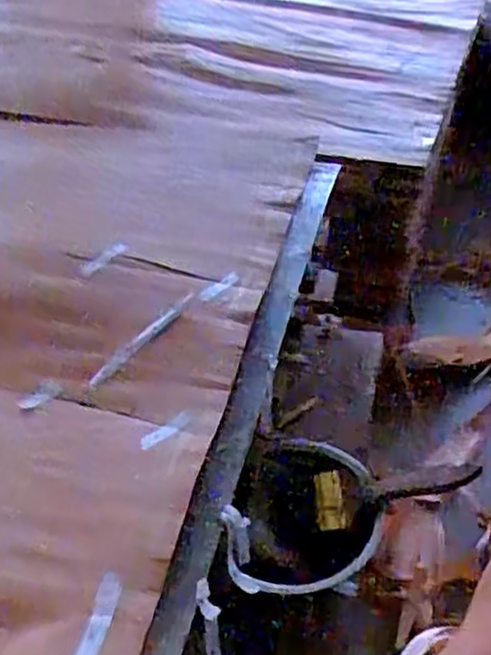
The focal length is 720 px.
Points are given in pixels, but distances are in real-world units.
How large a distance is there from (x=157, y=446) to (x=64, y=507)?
0.306ft

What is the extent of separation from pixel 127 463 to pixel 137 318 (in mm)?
186

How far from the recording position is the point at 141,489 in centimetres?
57.2

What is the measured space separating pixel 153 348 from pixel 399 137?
1404 mm

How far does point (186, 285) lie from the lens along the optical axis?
762 mm

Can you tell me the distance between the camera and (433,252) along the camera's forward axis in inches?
84.37

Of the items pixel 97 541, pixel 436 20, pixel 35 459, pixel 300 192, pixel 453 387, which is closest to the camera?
pixel 97 541

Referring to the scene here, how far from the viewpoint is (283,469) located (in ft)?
2.23

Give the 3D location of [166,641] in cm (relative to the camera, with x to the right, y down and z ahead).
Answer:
(-5.5, 21.8, 48.7)

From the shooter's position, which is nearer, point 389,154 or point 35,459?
point 35,459

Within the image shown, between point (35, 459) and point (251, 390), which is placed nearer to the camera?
point (35, 459)

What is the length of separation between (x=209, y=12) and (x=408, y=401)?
1.24 metres

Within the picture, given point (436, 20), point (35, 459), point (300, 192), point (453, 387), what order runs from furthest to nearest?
point (436, 20) > point (453, 387) > point (300, 192) > point (35, 459)

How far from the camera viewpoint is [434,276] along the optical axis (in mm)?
2118

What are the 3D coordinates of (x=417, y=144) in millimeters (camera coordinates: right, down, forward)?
(448, -474, 1907)

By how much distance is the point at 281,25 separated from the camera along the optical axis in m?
2.20

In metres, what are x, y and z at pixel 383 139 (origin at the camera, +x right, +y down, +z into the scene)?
(0.352, -0.479, 1.872)

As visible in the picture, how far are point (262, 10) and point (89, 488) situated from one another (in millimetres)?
1961

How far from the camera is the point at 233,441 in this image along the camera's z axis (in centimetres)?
62.5

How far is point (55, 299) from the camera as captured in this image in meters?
0.74

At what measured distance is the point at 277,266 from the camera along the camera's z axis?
31.81 inches

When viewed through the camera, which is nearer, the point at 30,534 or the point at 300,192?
the point at 30,534

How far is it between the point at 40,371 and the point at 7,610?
0.25 meters
